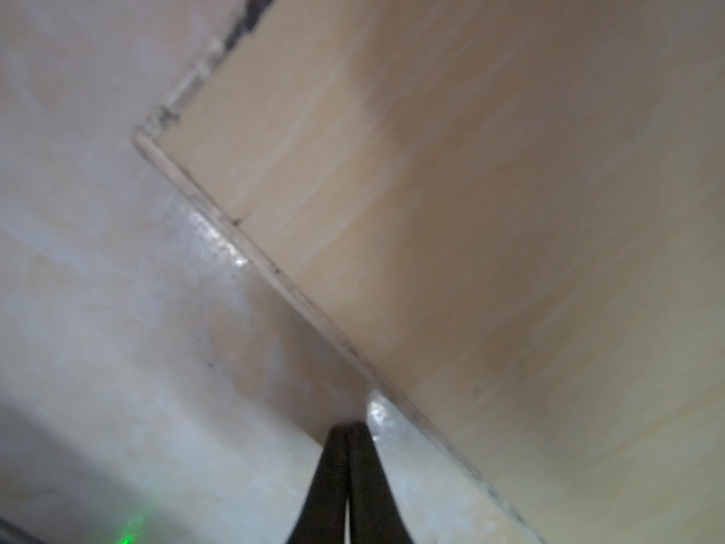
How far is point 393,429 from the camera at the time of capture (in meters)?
0.10

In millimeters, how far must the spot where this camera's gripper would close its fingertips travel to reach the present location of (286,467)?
21

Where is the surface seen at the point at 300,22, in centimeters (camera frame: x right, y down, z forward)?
(-1.2, -4.5, 5.8)

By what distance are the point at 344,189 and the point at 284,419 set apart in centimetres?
6.5

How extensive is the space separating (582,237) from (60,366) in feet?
0.46

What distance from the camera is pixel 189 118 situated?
6.1 centimetres

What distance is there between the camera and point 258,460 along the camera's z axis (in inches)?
3.75

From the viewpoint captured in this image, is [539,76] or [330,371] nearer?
[539,76]

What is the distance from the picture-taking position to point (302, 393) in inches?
3.47

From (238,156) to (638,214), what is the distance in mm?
95

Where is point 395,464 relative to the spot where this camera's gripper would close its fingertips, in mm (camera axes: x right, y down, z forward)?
(16, 9, 5)

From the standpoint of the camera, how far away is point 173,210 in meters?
0.07

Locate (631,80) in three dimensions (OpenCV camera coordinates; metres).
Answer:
(0.056, -0.038, 0.067)

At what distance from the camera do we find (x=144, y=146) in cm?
6.3

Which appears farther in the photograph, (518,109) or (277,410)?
(277,410)

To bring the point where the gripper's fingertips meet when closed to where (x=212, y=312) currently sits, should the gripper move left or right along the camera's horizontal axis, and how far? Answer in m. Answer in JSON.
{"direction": "left", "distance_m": 0.033}

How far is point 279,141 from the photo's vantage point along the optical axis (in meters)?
0.07

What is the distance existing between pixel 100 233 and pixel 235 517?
3.77 inches

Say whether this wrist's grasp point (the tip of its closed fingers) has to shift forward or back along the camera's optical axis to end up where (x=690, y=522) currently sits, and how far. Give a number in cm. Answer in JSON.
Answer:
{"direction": "forward", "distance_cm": 2.1}

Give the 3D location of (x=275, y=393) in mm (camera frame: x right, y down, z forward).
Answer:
(-25, 33, 87)

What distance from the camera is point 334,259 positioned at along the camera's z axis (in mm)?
75

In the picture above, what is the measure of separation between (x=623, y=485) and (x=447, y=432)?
6.7 cm

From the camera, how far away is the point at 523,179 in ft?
0.24
